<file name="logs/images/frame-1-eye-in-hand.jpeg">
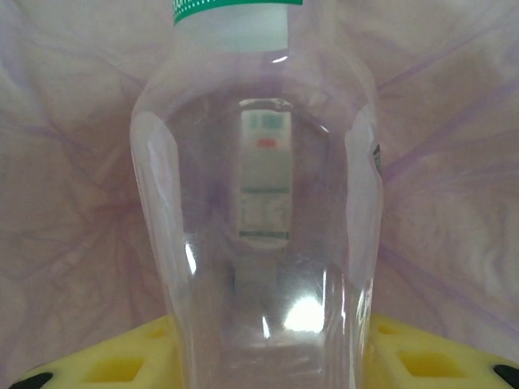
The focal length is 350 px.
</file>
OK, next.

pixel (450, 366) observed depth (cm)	7
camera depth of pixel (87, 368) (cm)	7
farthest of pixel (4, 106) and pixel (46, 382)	pixel (4, 106)
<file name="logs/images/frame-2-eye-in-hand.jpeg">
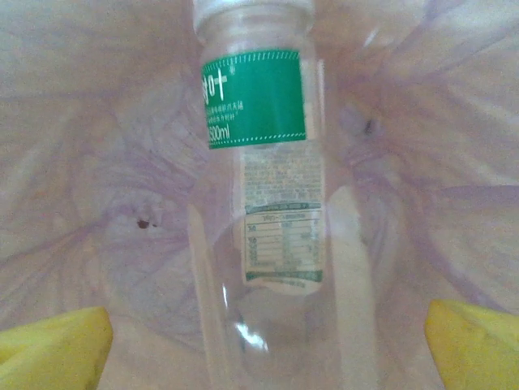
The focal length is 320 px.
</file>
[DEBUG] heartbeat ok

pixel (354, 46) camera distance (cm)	20
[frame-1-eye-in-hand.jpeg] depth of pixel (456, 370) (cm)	6
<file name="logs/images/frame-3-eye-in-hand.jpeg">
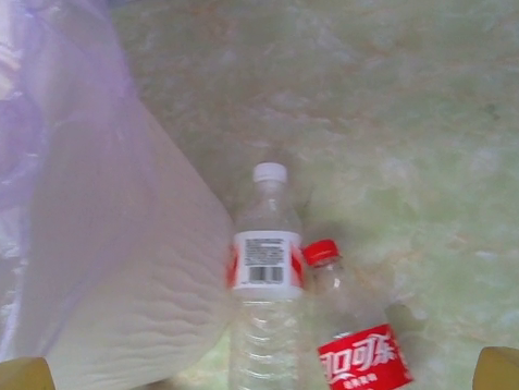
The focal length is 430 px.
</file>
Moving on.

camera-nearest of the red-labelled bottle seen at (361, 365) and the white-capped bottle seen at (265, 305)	red-labelled bottle
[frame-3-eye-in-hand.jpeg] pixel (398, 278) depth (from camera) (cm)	38
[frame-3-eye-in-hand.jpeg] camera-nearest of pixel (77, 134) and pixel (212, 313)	pixel (77, 134)
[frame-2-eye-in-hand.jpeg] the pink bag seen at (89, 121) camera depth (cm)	21
